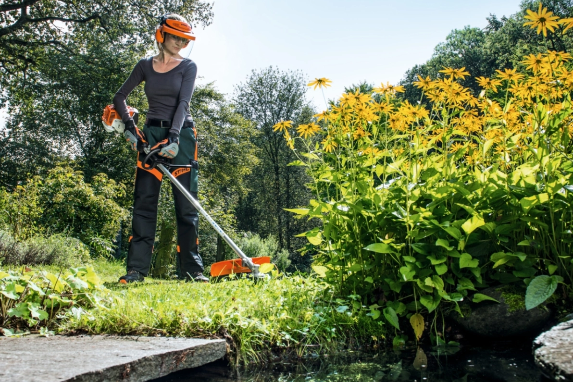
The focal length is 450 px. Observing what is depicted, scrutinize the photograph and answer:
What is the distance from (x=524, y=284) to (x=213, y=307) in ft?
5.34

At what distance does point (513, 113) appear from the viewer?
287 cm

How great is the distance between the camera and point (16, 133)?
1886 cm

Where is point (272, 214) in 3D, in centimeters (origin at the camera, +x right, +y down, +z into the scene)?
(-96, 164, 3151)

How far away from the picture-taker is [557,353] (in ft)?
5.16

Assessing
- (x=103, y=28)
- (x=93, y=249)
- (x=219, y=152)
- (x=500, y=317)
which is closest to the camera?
(x=500, y=317)

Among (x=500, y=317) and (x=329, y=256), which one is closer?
(x=500, y=317)

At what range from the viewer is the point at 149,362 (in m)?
1.74

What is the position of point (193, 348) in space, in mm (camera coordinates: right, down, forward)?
(-394, 666, 1915)

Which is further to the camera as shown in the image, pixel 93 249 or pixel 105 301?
pixel 93 249

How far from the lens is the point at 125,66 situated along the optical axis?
673 inches

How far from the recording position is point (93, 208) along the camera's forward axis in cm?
996

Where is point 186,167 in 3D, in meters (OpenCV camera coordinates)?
(-1.01, -0.23, 4.57)

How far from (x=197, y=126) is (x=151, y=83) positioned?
16524 millimetres

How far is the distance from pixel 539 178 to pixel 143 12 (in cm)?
1672

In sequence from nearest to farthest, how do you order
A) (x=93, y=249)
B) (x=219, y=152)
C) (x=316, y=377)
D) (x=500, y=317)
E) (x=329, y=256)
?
1. (x=316, y=377)
2. (x=500, y=317)
3. (x=329, y=256)
4. (x=93, y=249)
5. (x=219, y=152)

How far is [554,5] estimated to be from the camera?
27368 mm

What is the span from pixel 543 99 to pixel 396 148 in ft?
3.09

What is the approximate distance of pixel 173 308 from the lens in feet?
7.74

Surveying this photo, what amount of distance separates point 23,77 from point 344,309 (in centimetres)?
1941

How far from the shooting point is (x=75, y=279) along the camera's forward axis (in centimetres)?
251

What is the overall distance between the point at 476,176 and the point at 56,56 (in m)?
17.9
